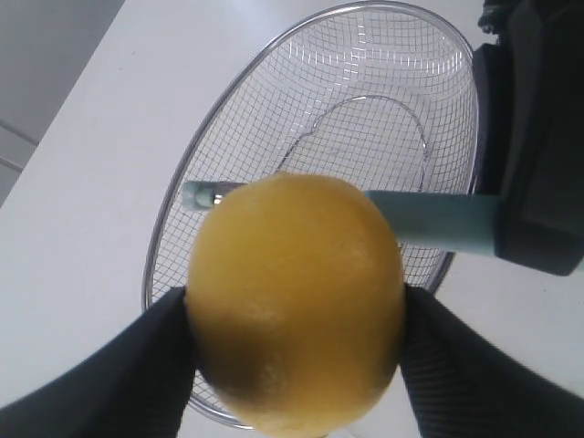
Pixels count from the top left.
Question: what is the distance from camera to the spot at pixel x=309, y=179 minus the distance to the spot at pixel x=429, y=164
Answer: -224 millimeters

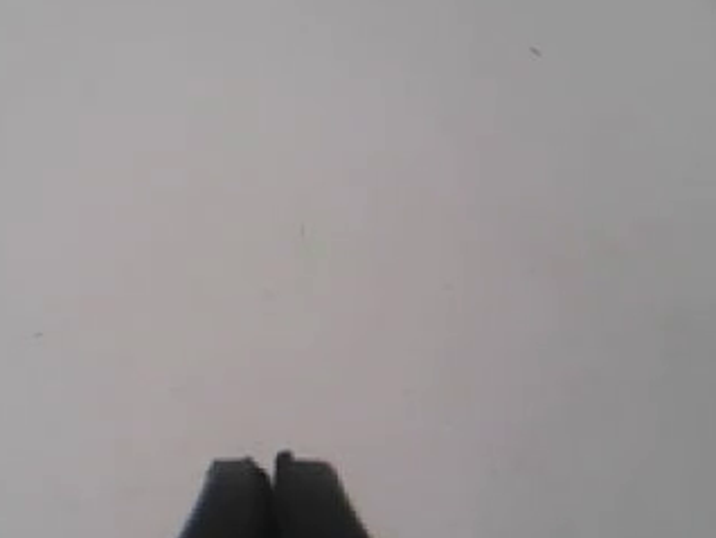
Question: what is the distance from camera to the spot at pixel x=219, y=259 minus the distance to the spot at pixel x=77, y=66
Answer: -86 millimeters

